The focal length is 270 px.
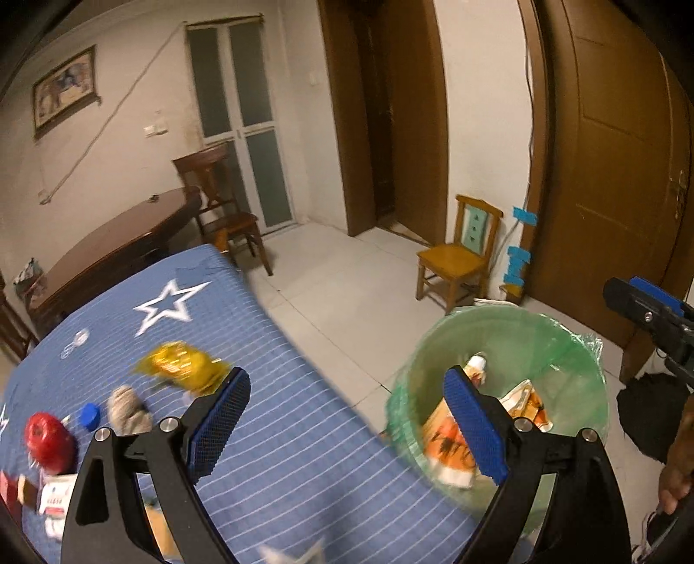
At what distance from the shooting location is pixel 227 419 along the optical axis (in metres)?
0.08

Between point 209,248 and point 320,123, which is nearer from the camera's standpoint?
point 209,248

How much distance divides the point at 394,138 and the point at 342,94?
1.676 feet

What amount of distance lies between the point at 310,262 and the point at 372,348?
0.87 metres

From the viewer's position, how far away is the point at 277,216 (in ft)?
7.41

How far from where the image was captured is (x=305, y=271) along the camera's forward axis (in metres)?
1.72

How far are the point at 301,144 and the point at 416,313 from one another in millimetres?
1696

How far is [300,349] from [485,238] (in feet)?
3.26

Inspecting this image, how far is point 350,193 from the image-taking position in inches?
72.87

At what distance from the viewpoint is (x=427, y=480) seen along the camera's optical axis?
0.15m

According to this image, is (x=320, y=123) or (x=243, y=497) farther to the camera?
(x=320, y=123)

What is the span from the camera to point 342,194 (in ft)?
6.19

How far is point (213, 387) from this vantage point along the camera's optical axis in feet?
0.75

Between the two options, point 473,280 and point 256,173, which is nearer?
point 473,280

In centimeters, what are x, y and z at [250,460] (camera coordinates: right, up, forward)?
(-7.7, -13.3, 17.3)

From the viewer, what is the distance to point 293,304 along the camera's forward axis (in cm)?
145.9

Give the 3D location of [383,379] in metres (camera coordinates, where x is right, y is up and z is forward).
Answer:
(0.146, -0.338, 1.025)
